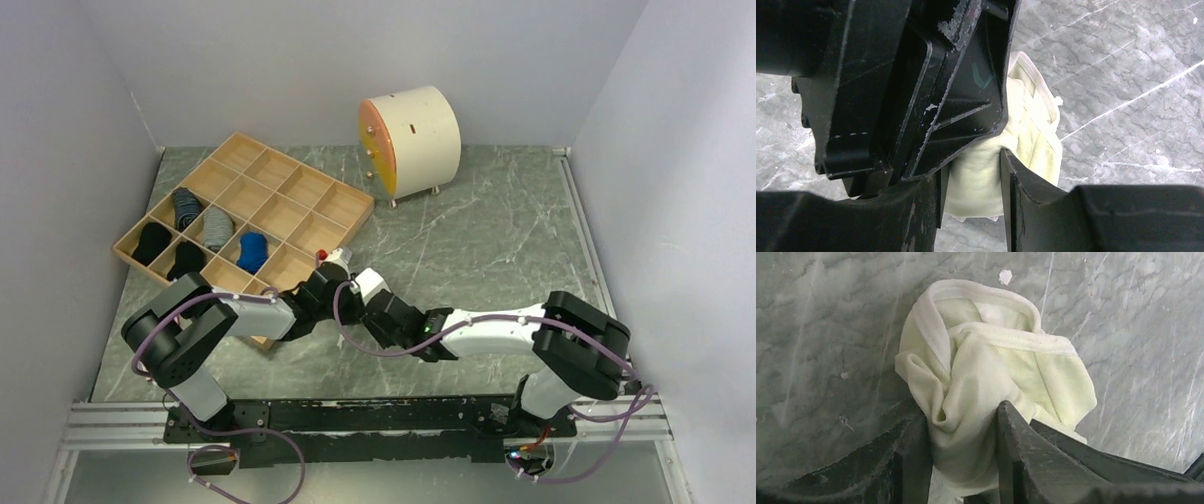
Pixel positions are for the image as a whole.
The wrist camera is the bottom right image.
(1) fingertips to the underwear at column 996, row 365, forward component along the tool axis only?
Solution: 0.007 m.
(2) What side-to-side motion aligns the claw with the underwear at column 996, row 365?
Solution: 0.012 m to the right.
